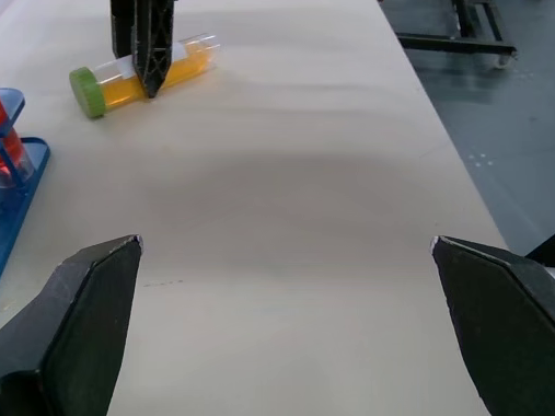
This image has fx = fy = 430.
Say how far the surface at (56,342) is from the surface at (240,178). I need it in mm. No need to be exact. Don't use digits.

Two hundred seventeen millimetres.

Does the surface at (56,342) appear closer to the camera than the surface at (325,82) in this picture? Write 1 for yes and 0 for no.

1

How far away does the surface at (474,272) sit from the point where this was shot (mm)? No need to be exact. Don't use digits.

Eighty-seven millimetres.

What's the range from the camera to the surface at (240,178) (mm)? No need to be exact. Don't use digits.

Two hundred seventy-two millimetres.

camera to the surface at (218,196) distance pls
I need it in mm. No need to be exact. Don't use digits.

Two hundred sixty millimetres.

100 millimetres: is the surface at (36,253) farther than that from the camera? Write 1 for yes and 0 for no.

1

